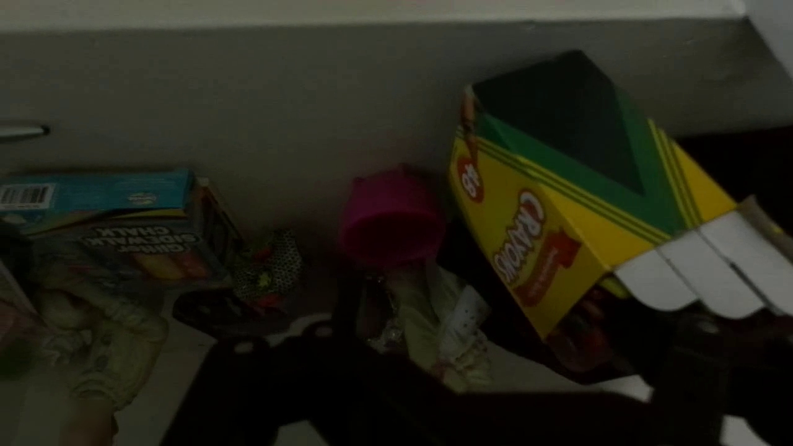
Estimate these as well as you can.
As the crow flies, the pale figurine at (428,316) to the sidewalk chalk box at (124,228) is 178 millimetres.
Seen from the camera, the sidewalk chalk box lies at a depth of 218 millimetres.
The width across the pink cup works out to 55 millimetres.
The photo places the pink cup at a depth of 246 millimetres.
